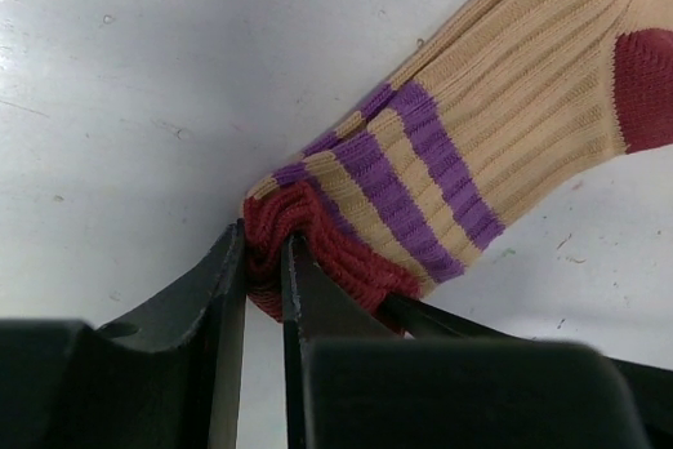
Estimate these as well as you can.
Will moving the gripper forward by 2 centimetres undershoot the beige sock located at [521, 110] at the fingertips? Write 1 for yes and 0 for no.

1

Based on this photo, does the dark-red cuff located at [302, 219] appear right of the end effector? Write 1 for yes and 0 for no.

1

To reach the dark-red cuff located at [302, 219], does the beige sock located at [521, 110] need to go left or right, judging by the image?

Left

